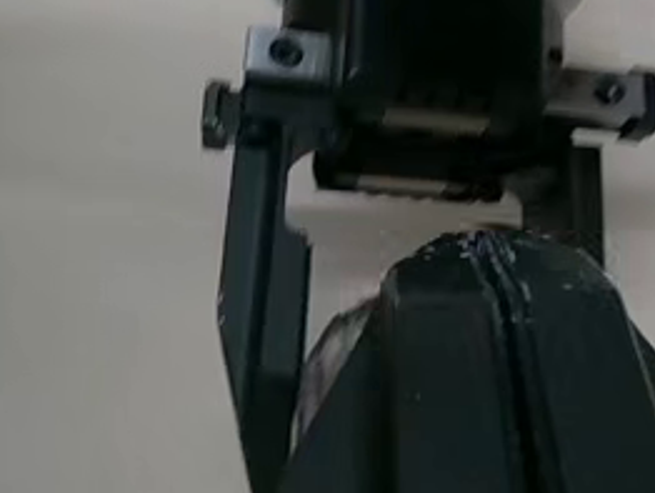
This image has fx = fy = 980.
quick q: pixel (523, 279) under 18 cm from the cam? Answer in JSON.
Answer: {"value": true}
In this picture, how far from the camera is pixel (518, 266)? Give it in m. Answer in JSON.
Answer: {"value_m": 0.078}
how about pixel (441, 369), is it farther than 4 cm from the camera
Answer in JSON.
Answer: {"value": true}
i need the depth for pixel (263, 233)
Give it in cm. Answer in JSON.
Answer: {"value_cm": 17.1}
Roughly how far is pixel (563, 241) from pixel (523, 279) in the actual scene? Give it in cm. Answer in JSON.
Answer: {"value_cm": 11.3}
